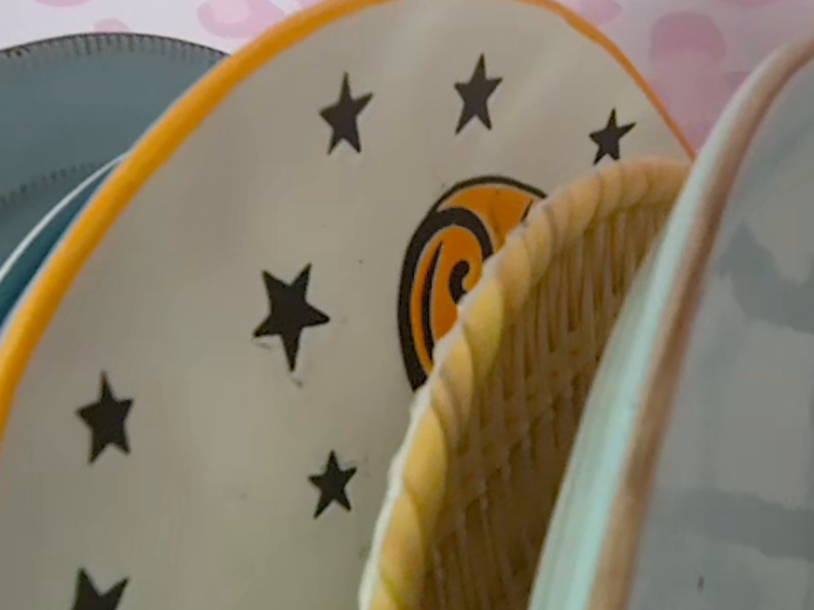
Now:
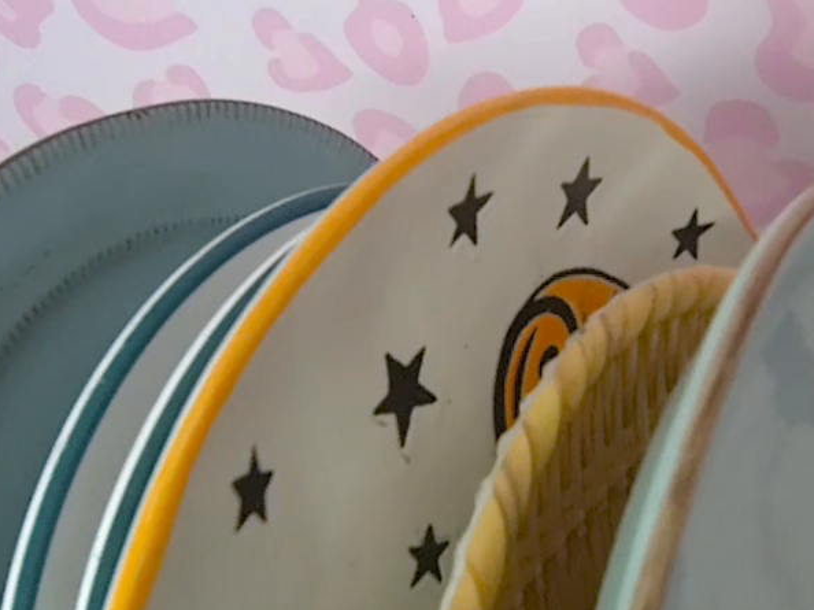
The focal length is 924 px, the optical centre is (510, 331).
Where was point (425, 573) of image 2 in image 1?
[331, 502]
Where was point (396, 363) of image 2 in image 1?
[276, 281]
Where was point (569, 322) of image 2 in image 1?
[480, 234]
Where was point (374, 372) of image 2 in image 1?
[250, 291]
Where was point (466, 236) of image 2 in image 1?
[346, 142]
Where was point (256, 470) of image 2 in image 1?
[109, 398]
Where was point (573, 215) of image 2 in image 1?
[473, 119]
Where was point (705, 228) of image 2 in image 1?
[625, 129]
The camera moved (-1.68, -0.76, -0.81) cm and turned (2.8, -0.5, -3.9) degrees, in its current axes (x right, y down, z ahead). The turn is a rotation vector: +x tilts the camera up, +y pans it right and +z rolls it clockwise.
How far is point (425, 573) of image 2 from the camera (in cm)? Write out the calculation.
Match in image 1: (331, 502)
Lens distortion: small, but non-square pixels can throw off triangulation
Depth ≈ 16.5 cm
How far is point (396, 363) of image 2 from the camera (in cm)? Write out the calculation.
Match in image 1: (276, 281)
Lens distortion: small
Without the rotation = (276, 281) rotated by (-2.8, 0.5, 3.9) degrees = (287, 311)
Shift in x = 287 - 396 = -109 px
Pixels from centre = 287 - 510 = -223 px
Depth = (focal length * move right - pixels from centre * move ahead) / shift = (924 * (-1.68) - (-223) * (-0.81)) / (-109) = (-1552.32 - 180.63) / (-109) = -1732.95 / (-109) = 15.9 cm
